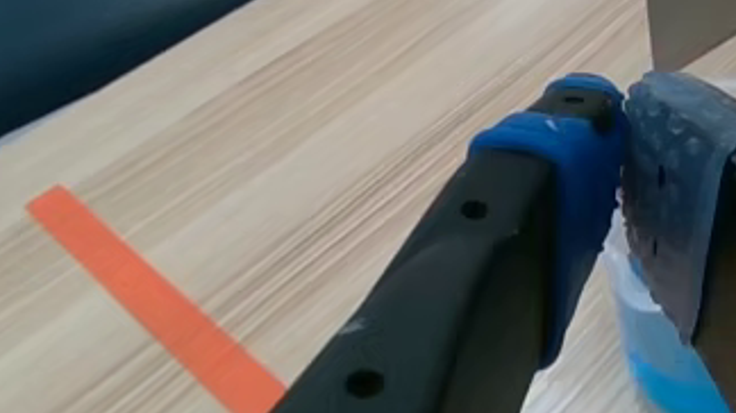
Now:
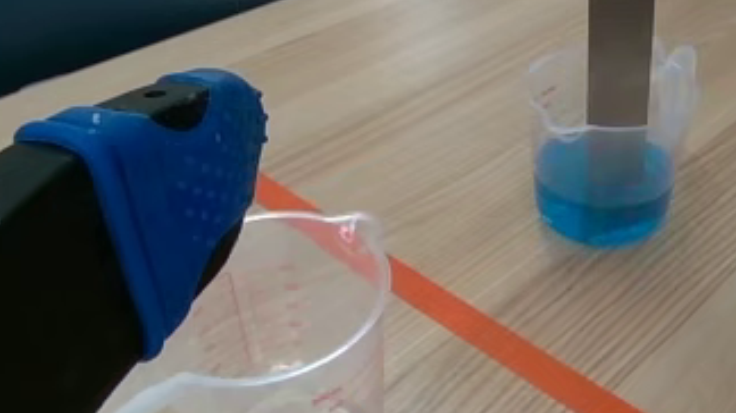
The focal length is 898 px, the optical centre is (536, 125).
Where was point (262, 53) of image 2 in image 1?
[231, 89]
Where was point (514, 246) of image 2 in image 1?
out of view
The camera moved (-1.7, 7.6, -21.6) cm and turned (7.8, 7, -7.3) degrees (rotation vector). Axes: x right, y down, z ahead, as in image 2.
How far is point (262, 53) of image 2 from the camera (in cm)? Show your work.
Match in image 1: (231, 89)
Lens distortion: small
With the camera's turn undone = (231, 89) rotated by (-7.8, -7, 7.3) degrees = (102, 165)
Shift in x = 102 - 262 = -160 px
Pixels from centre = 102 - 536 = -434 px
Depth = (focal length × move right - pixels from centre × move ahead) / shift = (898 × (-1.7) - (-434) × (-21.6)) / (-160) = (-1526.6 - 9374.4) / (-160) = -10901 / (-160) = 68.1 cm
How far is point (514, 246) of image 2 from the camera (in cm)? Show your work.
Match in image 1: out of view, so can't triangulate
Depth by eye ≈ 49.0 cm
